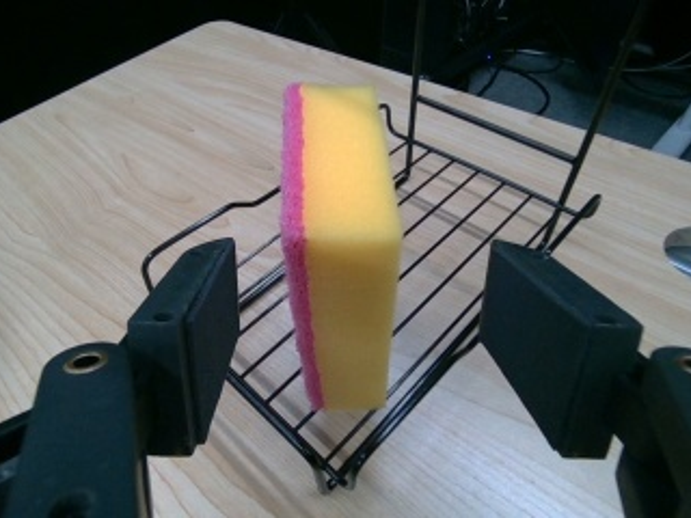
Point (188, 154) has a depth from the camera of 382 mm.
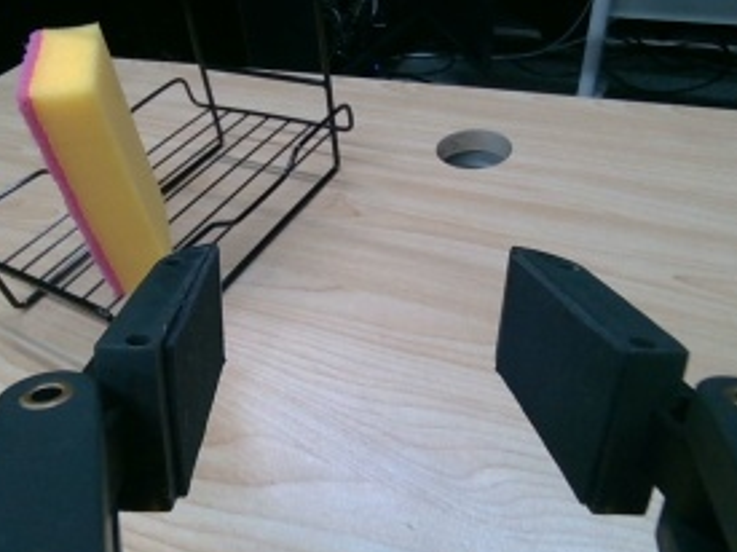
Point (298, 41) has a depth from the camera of 1580 mm.
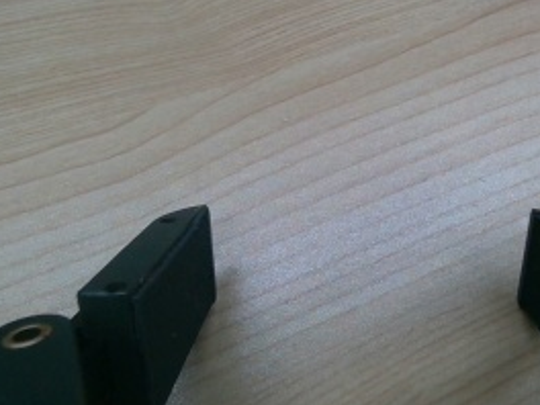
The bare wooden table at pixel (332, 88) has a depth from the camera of 140 mm.
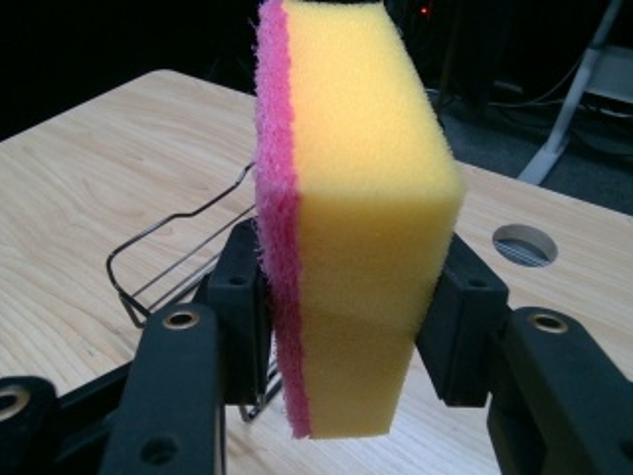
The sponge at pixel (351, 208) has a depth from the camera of 53 mm.
